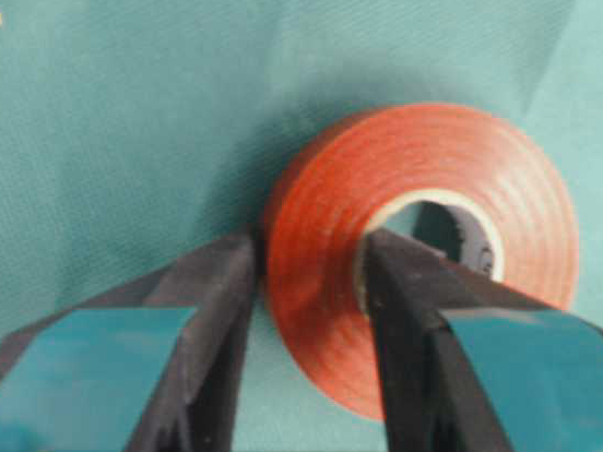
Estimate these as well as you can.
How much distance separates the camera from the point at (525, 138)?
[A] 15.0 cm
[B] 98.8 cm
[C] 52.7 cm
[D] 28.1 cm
[A] 15.0 cm

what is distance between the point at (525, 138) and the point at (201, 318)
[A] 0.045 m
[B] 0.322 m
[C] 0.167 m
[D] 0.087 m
[D] 0.087 m

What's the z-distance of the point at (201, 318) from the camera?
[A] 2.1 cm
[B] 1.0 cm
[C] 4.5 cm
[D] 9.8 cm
[D] 9.8 cm

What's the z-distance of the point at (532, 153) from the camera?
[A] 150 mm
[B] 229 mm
[A] 150 mm

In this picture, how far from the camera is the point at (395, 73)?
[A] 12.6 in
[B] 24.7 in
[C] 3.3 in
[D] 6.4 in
[D] 6.4 in

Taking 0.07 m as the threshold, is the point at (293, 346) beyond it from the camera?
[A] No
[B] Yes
[B] Yes

